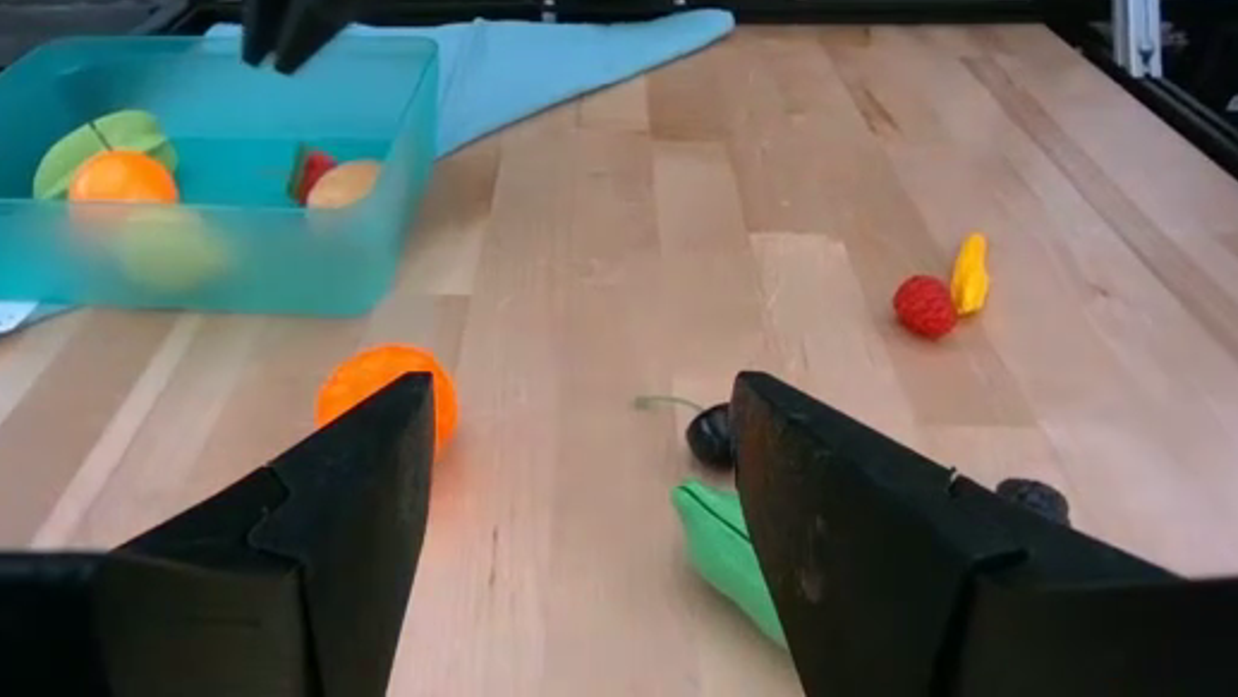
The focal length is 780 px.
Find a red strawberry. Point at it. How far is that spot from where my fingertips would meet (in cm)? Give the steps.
Where the fingertips would meet: at (588, 409), depth ~ 11.0 cm
Red strawberry: at (923, 300), depth ~ 33.3 cm
Ahead = object depth - fingertip depth = 33.3 - 11.0 = 22.3 cm
Right of the fingertips ~ 16.5 cm
Down from the fingertips ~ -0.7 cm
Straight-line distance = sqrt(ahead**2 + right**2 + down**2) = sqrt(22.3**2 + 16.5**2 + (-0.7)**2) = 27.7 cm
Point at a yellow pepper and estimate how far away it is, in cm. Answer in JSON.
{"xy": [971, 274], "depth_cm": 35.3}
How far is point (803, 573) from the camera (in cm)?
8.4
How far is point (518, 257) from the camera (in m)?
0.397
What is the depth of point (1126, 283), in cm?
36.3
